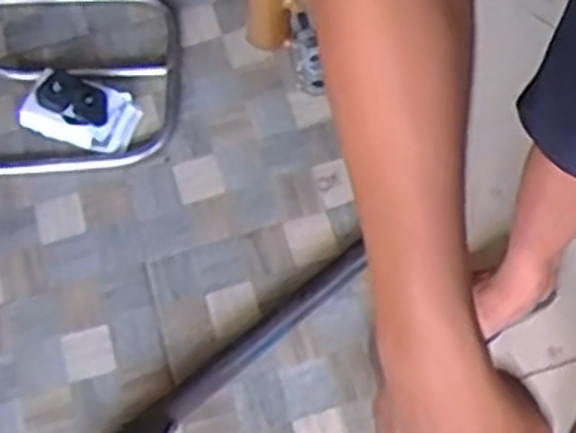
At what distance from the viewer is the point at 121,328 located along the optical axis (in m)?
1.194

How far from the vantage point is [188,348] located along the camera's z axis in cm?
116.2

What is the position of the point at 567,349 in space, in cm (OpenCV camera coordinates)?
(36.5, 17.3, 115.9)

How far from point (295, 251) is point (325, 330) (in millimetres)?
123

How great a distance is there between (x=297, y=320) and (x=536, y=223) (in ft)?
1.179

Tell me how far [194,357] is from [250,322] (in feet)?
0.287

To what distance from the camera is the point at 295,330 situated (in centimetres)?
115.9

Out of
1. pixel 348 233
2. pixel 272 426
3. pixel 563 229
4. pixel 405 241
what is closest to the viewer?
pixel 405 241

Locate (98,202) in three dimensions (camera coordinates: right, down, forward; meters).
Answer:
(-0.271, -0.021, 1.250)

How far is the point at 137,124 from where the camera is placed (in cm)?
129.8

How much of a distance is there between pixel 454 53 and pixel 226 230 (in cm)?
85.4

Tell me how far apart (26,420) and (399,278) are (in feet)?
2.865

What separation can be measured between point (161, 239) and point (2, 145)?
0.959 feet

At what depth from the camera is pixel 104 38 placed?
1.369 meters

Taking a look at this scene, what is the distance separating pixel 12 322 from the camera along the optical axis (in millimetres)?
1199

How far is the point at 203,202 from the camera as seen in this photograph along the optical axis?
1.255 m

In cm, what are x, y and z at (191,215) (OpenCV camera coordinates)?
(-13.7, -0.1, 124.8)

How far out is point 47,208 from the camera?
4.129 ft

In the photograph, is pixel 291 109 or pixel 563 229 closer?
pixel 563 229

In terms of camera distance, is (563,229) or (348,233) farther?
(348,233)

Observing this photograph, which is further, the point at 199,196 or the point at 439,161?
the point at 199,196

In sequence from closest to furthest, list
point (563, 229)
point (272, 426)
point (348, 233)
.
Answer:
point (563, 229) → point (272, 426) → point (348, 233)

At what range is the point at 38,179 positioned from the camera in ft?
4.151
